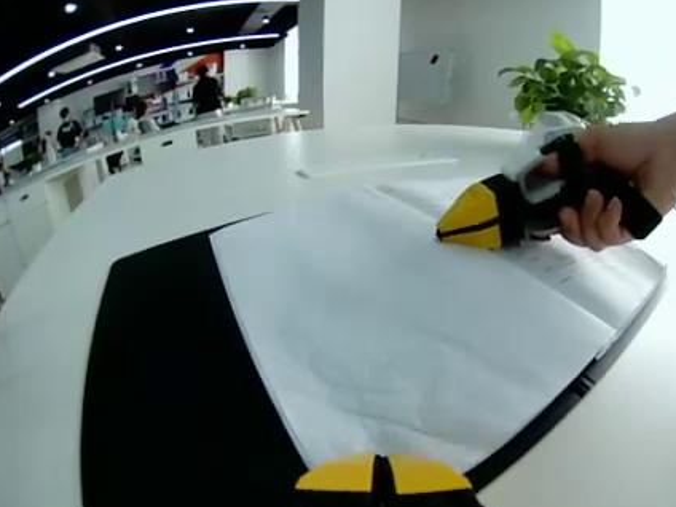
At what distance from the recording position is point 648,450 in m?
0.085

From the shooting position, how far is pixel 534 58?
2.060m

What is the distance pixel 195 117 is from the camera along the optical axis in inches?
157.00

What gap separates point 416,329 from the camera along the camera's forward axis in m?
0.176

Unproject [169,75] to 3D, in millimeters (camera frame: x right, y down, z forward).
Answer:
(-2544, -2700, 4039)

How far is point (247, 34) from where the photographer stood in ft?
18.699

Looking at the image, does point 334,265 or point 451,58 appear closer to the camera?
point 334,265

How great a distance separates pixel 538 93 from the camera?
71.4 cm

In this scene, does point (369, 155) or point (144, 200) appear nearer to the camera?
point (144, 200)

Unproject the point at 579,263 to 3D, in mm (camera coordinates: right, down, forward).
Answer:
(191, 2, 218)

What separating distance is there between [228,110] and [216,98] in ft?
0.929

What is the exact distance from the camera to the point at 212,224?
0.352 m

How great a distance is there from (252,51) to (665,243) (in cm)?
742.8

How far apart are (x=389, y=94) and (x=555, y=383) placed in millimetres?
3224

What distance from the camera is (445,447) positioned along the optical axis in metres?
0.112

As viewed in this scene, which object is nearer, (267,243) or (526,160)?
(526,160)

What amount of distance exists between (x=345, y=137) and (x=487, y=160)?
1.238ft

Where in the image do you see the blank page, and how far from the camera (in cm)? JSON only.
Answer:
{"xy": [377, 319], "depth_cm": 18.6}
